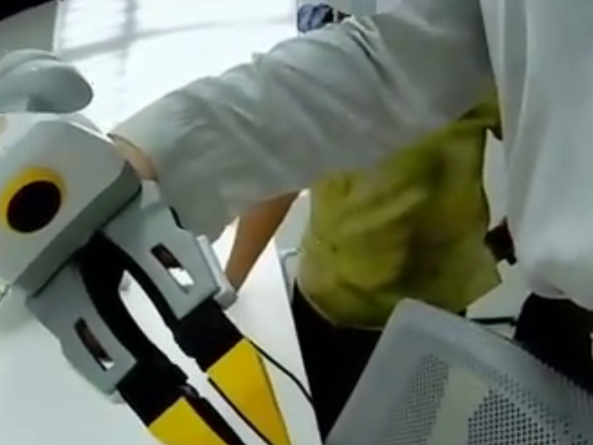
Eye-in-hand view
| which farther the surface at (11, 15) or the surface at (164, 276) | The surface at (11, 15). |
| the surface at (366, 323) minus the surface at (11, 444) depth | 38.1 centimeters. |
| Euclidean the surface at (11, 15)–the surface at (350, 431) | 344.4 centimeters. |
| distance from the surface at (456, 426) to the surface at (366, 323) | 43.1 centimeters. |
